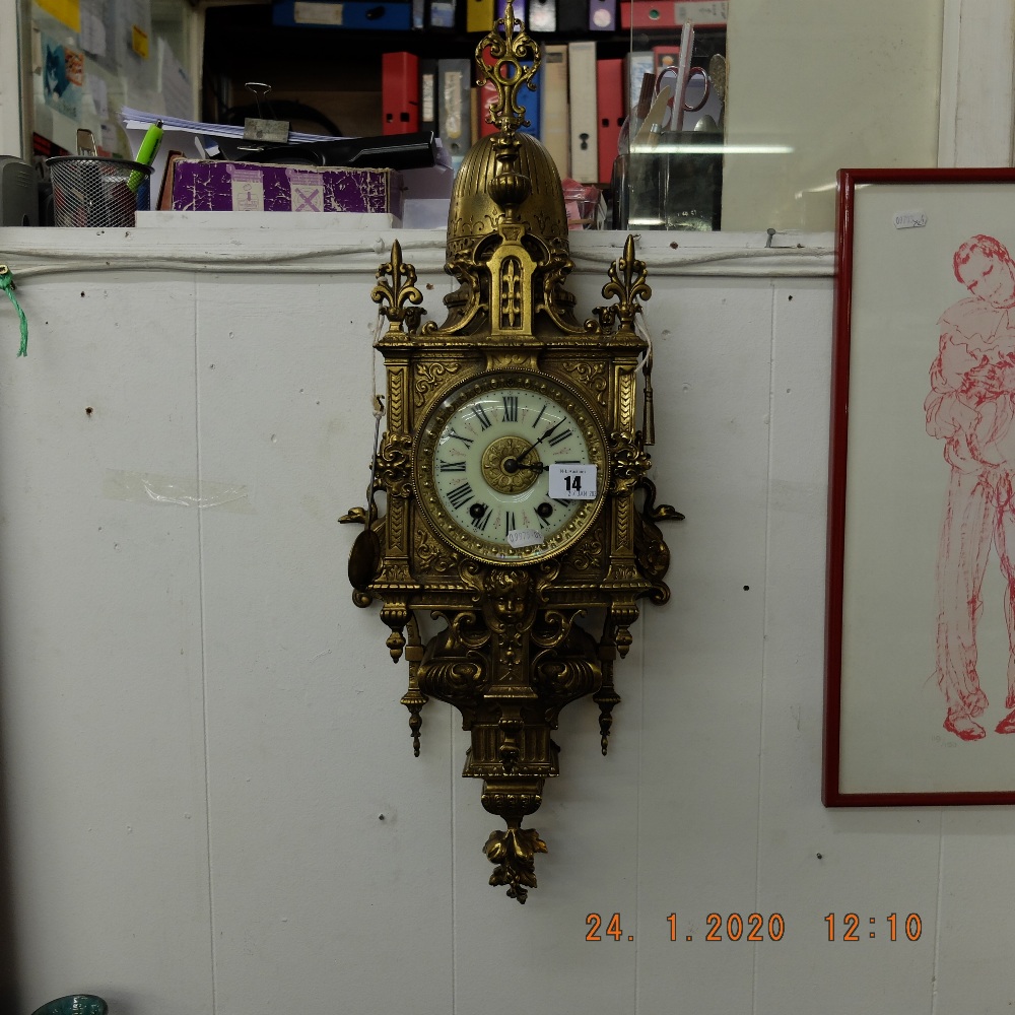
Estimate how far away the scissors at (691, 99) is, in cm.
114.5
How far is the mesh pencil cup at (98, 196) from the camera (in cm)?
109.3
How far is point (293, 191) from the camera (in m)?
1.12
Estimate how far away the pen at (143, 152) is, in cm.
111.9
